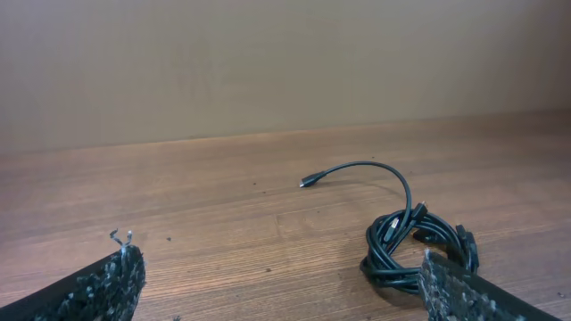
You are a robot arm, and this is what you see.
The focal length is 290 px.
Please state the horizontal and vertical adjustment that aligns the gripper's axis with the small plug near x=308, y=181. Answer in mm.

34 mm to the right / 154 mm down

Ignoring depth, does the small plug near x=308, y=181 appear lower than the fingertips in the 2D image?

no

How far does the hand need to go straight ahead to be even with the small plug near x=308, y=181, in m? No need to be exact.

0.32 m

